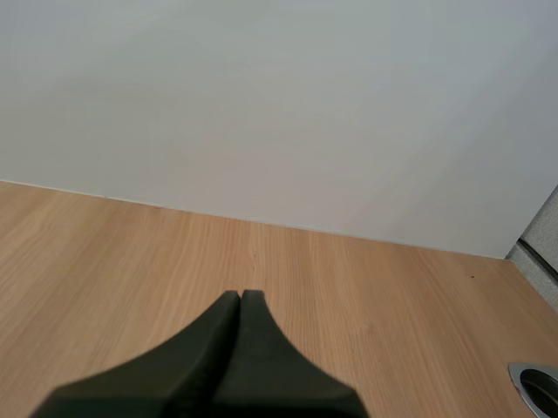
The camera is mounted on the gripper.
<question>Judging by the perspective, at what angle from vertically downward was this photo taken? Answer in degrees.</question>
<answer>57 degrees</answer>
